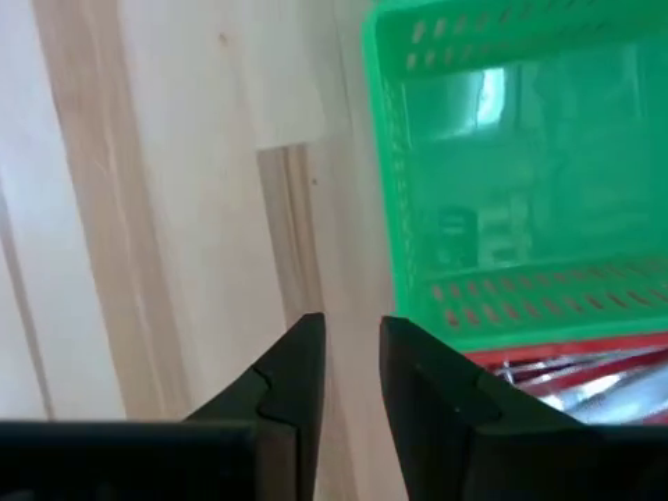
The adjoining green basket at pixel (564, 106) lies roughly 14.5 centimeters from the fingertips.
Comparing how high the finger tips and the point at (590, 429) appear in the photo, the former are higher.
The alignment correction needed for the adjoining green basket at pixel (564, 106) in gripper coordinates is 9.5 centimeters right and 4.7 centimeters up.
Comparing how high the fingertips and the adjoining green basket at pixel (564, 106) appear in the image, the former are lower.
